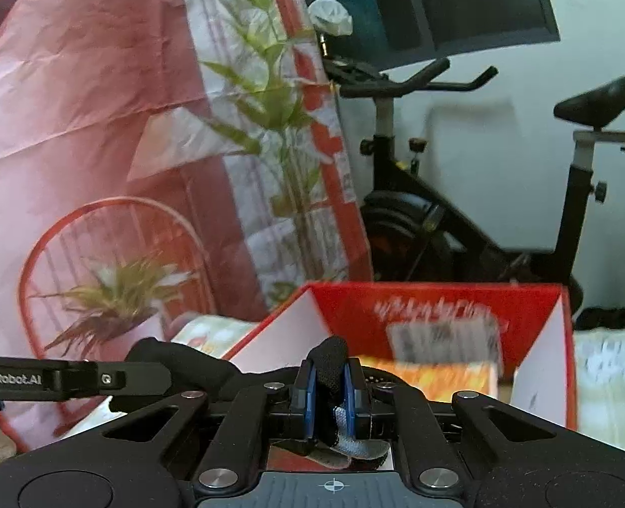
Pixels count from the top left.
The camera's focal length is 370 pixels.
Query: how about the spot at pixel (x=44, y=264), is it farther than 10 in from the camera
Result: yes
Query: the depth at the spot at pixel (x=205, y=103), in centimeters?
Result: Roughly 74.6 cm from the viewpoint.
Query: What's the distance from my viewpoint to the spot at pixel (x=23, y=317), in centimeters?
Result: 50.6 cm or so.
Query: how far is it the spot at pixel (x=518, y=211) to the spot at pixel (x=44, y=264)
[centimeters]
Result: My estimate is 130.7 cm.
